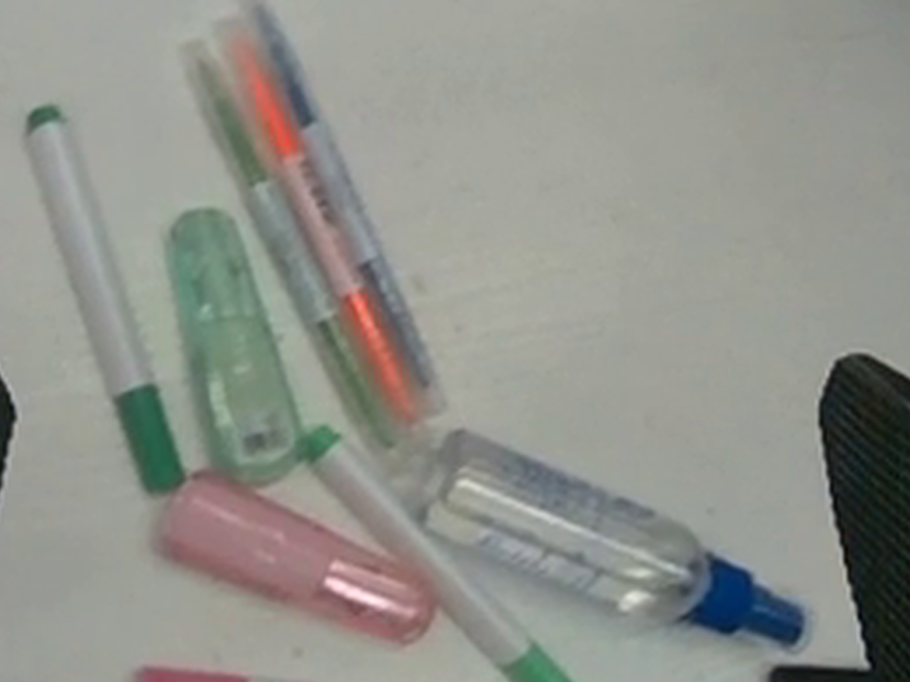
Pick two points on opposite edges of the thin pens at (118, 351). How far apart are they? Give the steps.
Real size ≈ 12.4 cm
Opposite edges: (39, 106), (164, 492)
Size in the image = √((164 − 39)² + (492 − 106)²) = 406 px
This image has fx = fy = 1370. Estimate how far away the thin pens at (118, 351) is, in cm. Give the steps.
Distance from the camera = focal length × real size ÷ size in the image = 1370 × 12.4 ÷ 406 = 41.8 cm
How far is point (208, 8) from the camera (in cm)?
45.0
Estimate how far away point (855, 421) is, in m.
0.139
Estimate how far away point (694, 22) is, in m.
0.507
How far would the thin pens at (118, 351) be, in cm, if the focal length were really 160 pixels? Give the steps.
Distance from the camera = focal length × real size ÷ size in the image = 160 × 12.4 ÷ 406 = 4.9 cm
